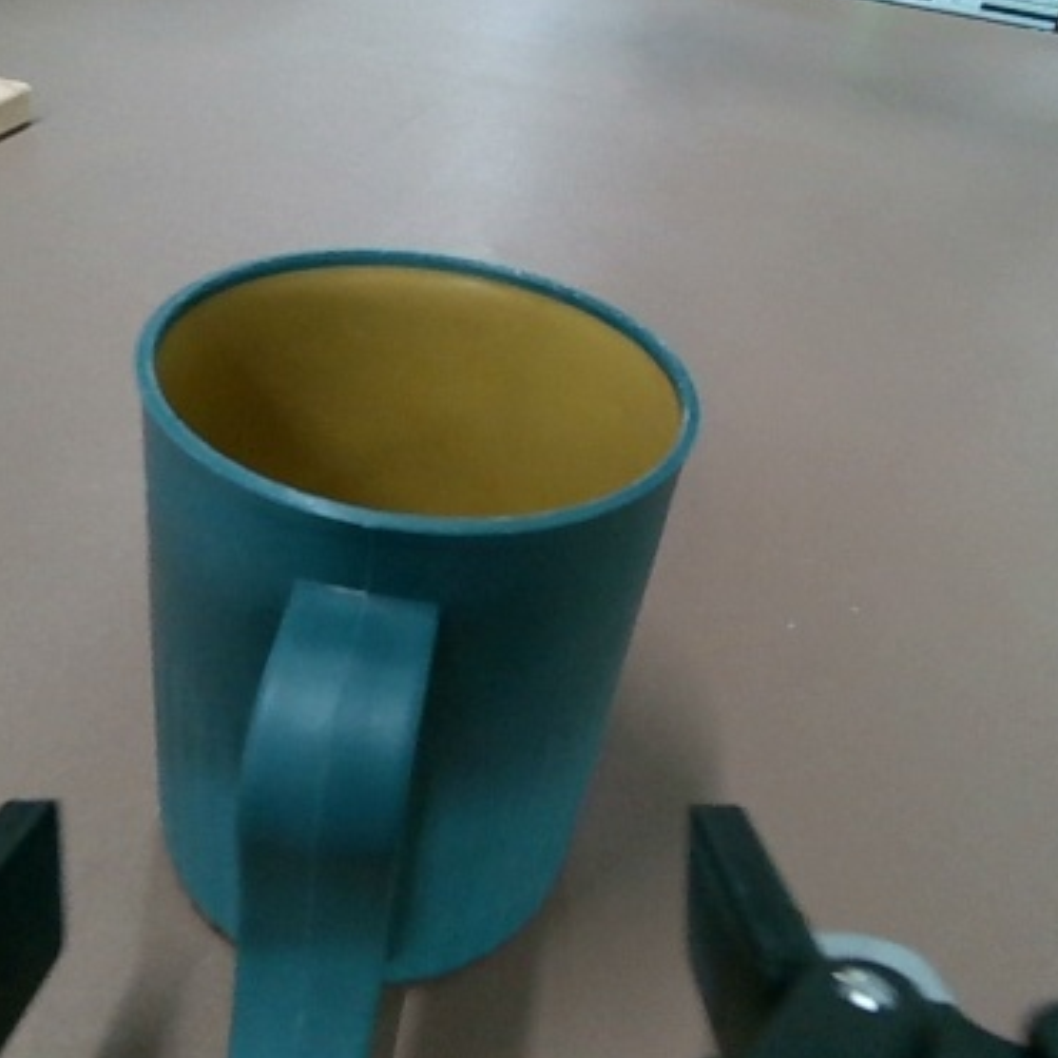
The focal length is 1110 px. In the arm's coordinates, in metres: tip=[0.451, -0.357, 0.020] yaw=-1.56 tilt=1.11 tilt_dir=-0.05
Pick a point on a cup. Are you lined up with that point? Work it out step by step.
Cup: pixel (414, 600)
Going straight down, the gripper lands at: (364, 945)
Gap right in the picture ≈ 0.001 m
Gap up in the picture ≈ -0.008 m (measured parallel to the ground, though from here the point appears above the landing spot)
Picture right, in the arm's axes = (cos(yaw), sin(yaw)) = (cos(-1.56), sin(-1.56)) = (0.011, -1.000)
Picture up, in the arm's axes = (-sin(yaw), cos(yaw)) = (1.000, 0.011)
Move = gap right × picture right + gap up × picture up = 0.001 × (0.011, -1.000) + (-0.008) × (1.000, 0.011) = (-0.008, -0.001) m
Goal = tip + move = (0.451, -0.357) + (-0.008, -0.001) = (0.443, -0.358) m
Distance to move = √((-0.008)² + (-0.001)²) = 0.008 m
Lined up (within 0.02 m)? 0.008 < 0.02, so yes
